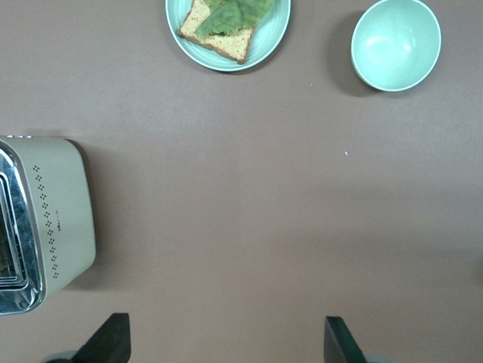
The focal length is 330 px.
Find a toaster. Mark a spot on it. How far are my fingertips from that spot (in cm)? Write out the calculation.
Where the fingertips would meet: at (227, 333), depth ≈ 16.4 cm
Toaster: at (34, 243), depth ≈ 44.8 cm
Ahead = object depth − fingertip depth = 44.8 − 16.4 = 28.4 cm
Right of the fingertips ≈ -28.2 cm
Down from the fingertips ≈ -1.4 cm
Distance = √(ahead² + right² + down²) = √(28.4² + (-28.2)² + (-1.4)²) = 40.0 cm
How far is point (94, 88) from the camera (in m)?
0.57
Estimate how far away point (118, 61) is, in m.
0.56
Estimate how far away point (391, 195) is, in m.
0.60
